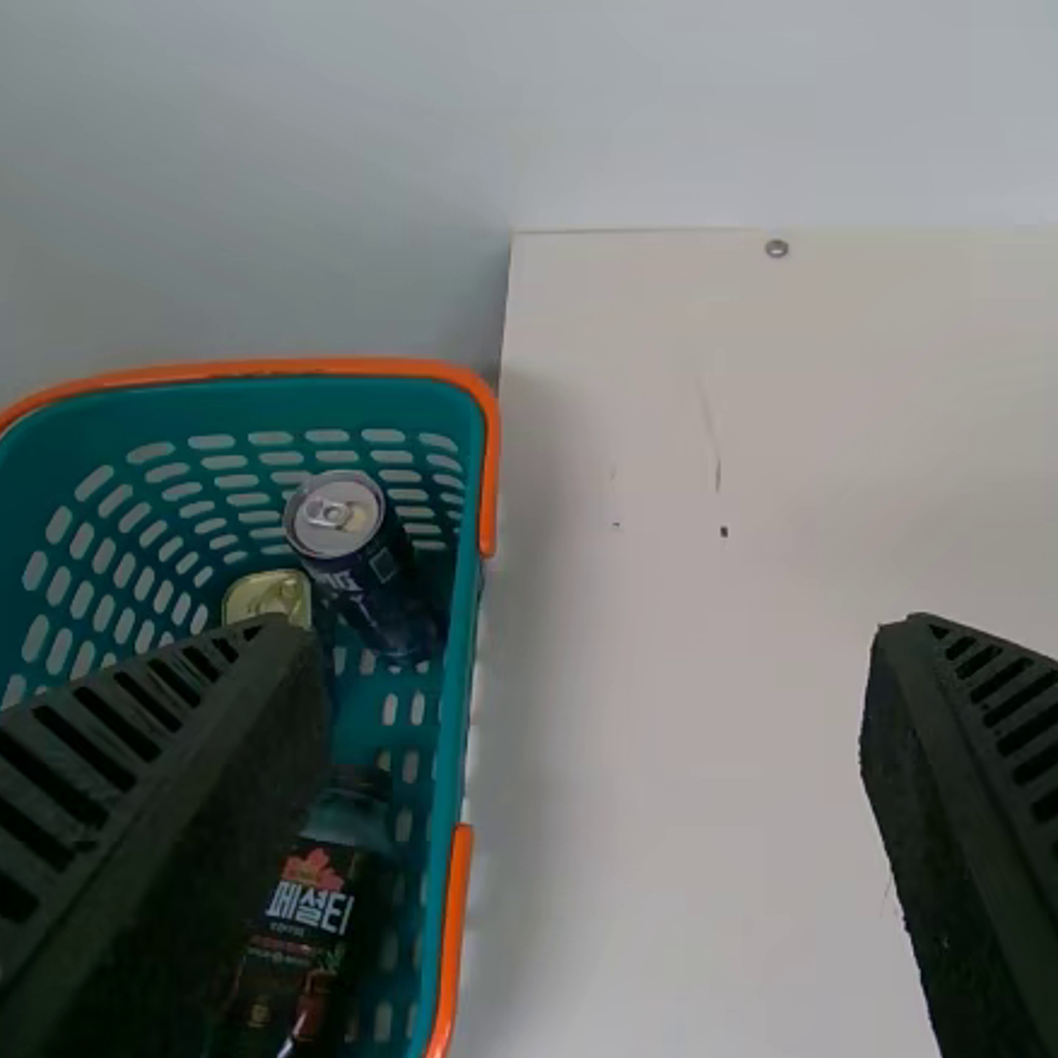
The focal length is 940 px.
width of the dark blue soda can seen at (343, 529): 5.5 cm
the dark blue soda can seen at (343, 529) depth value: 49.7 cm
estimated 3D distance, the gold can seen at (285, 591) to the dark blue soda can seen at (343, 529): 12.5 cm
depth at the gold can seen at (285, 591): 59.4 cm
